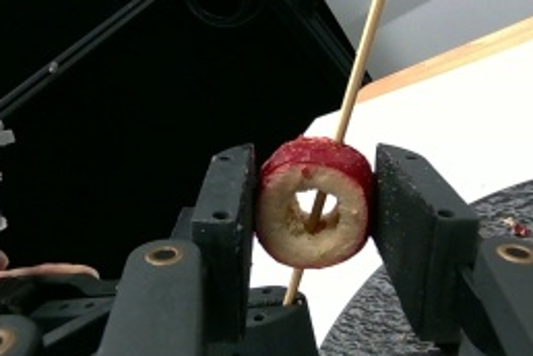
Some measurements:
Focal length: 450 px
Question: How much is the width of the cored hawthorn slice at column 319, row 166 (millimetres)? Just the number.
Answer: 24

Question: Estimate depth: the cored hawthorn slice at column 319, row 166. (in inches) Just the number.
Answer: 3.8

